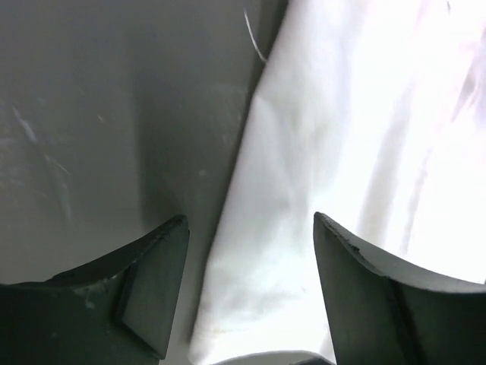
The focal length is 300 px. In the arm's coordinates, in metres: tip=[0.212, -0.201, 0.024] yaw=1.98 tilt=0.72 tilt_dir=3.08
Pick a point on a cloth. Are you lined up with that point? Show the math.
Cloth: pixel (365, 131)
Spot straight below the gripper: (243, 216)
Offset right in the image ≈ 0.070 m
Offset up in the image ≈ 0.043 m
Image right, in the arm's axes = (cos(yaw), sin(yaw)) = (cos(1.98), sin(1.98)) = (-0.398, 0.917)
Image up, in the arm's axes = (-sin(yaw), cos(yaw)) = (-0.917, -0.398)
Move = offset right * image right + offset up * image up = 0.070 * (-0.398, 0.917) + 0.043 * (-0.917, -0.398) = (-0.067, 0.047) m
Target = tip + move = (0.212, -0.201) + (-0.067, 0.047) = (0.145, -0.154) m
Distance to move = sqrt((-0.067)^2 + 0.047^2) = 0.082 m
Lined up (within 0.02 m)? 0.082 >= 0.02, so no
